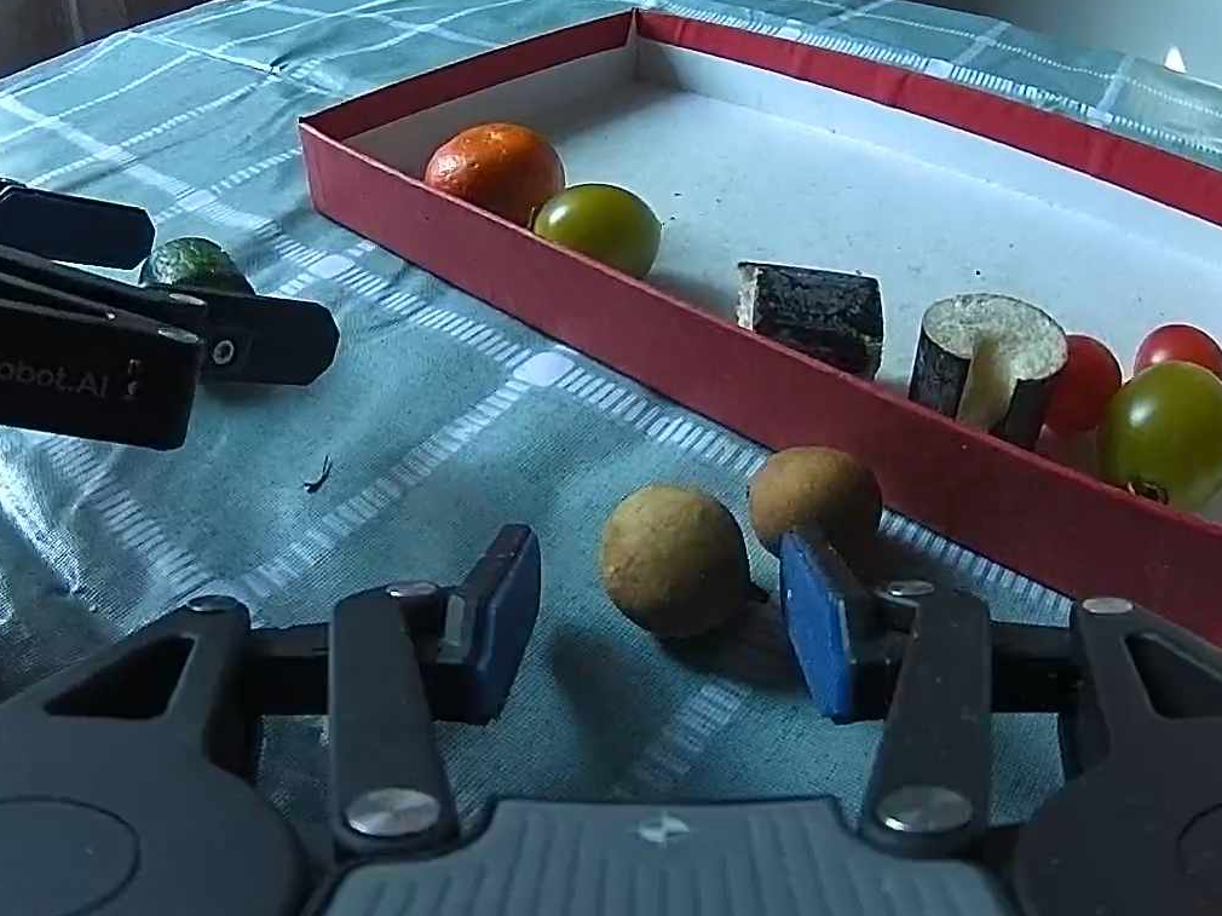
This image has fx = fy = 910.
Input: Find the depth of the orange. I need it in centimeters.
Output: 26.4 cm
Input: Quick one: is the brown fruit seen at (673, 558) under 6.2 cm wide? Return a boolean.
Output: true
